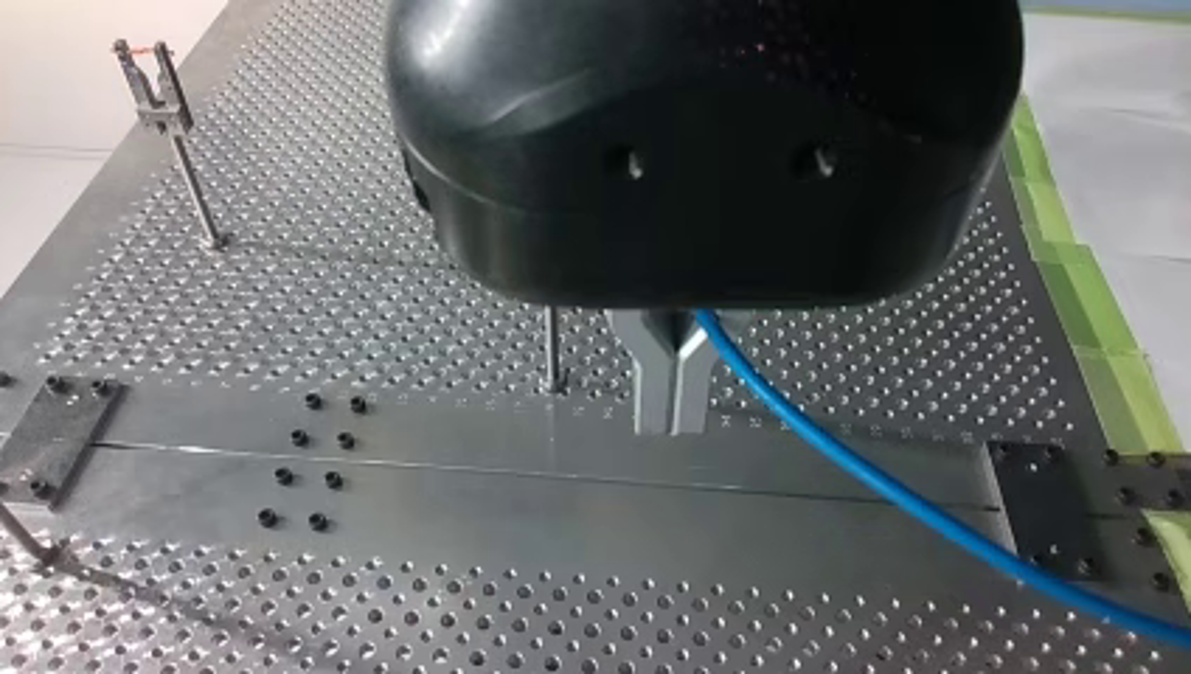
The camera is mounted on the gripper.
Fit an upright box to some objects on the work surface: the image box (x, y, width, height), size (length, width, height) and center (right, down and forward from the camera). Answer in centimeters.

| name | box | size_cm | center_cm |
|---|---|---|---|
| thin metal rod | [545, 306, 17, 87] | [1.6, 1.0, 5.9] | [-2.8, 1.1, 57.0] |

